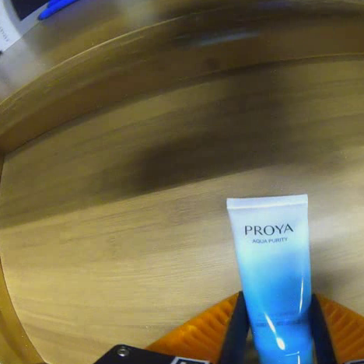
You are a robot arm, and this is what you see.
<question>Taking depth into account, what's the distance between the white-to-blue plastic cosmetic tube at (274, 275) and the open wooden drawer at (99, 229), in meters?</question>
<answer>roughly 0.137 meters</answer>
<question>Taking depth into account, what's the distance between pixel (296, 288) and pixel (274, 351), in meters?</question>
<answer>roughly 0.044 meters</answer>
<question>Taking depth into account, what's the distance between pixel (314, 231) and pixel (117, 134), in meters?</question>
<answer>roughly 0.180 meters</answer>
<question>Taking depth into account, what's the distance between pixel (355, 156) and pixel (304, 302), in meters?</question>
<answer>roughly 0.117 meters</answer>
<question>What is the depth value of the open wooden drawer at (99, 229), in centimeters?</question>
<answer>19.1 centimeters from the camera.</answer>
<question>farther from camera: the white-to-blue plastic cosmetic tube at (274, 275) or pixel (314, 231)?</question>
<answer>Pixel (314, 231).</answer>
